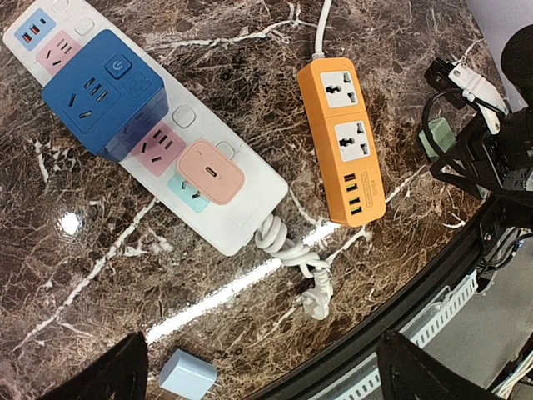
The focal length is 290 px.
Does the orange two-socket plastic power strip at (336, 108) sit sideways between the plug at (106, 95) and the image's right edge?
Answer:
yes
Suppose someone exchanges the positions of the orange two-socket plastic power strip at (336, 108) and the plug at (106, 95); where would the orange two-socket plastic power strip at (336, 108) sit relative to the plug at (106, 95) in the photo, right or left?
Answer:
left
